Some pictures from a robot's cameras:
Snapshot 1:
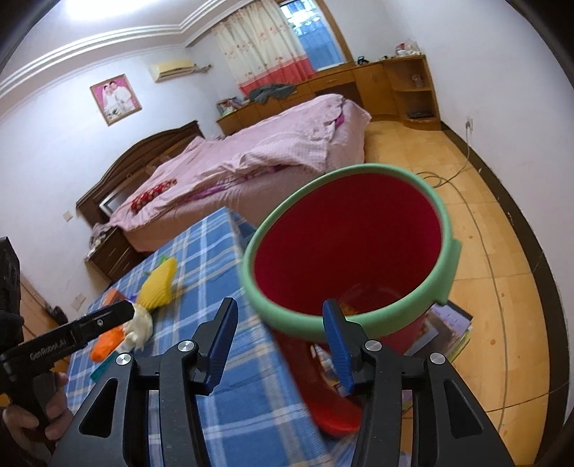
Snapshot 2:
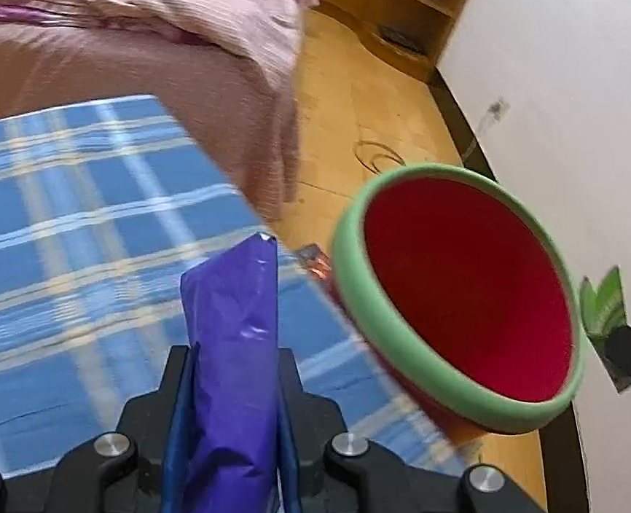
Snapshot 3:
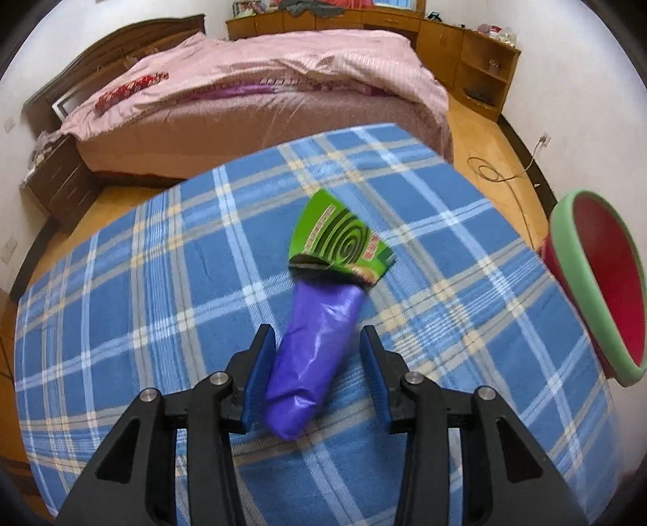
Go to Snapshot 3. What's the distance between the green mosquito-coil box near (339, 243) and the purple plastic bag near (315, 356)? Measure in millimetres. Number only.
72
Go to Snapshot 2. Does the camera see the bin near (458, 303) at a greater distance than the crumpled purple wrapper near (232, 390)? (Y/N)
Y
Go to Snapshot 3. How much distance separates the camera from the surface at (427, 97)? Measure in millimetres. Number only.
486
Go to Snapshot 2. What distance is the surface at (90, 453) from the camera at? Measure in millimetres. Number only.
68
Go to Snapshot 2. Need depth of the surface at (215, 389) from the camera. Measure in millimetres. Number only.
93
